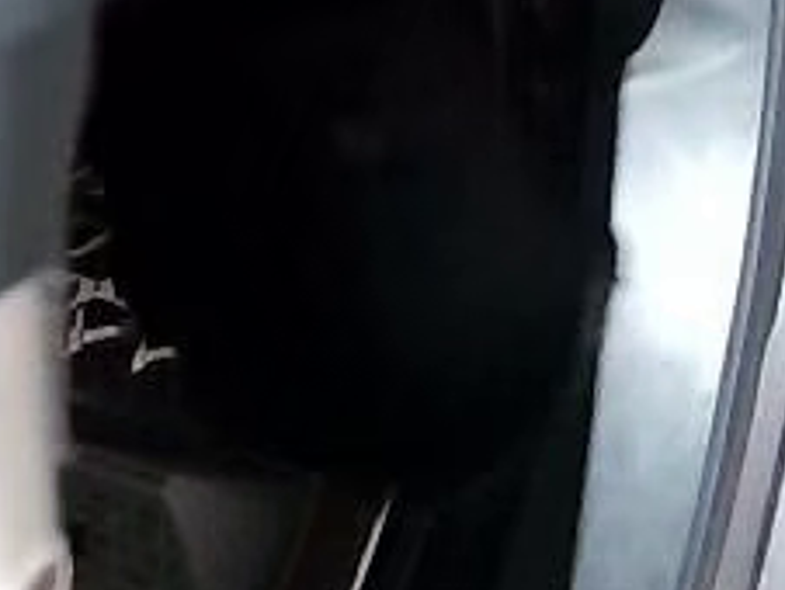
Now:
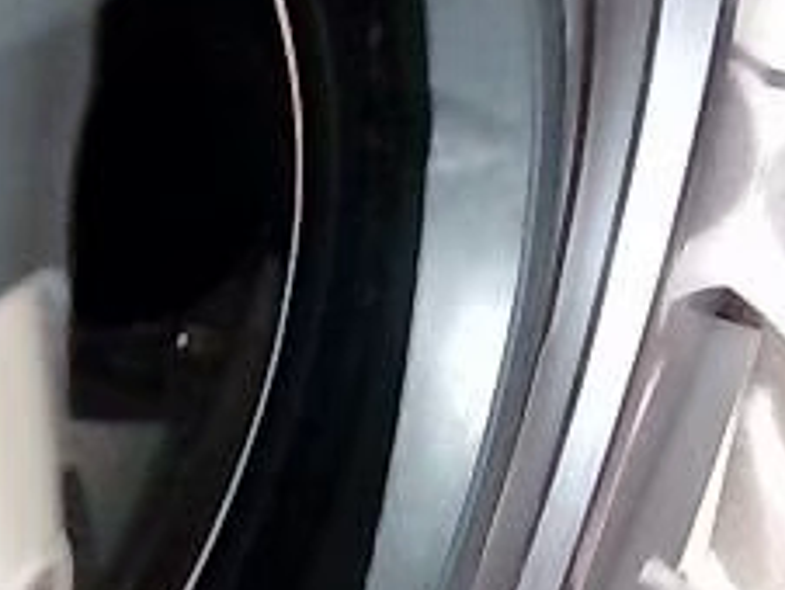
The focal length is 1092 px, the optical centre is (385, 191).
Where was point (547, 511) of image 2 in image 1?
[764, 583]
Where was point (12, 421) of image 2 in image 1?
on the gripper
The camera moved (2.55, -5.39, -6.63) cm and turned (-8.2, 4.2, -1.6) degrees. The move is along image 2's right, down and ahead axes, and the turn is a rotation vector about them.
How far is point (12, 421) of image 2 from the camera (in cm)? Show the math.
Match in image 1: it moves with the camera, so can't triangulate
Depth ≈ 8.3 cm
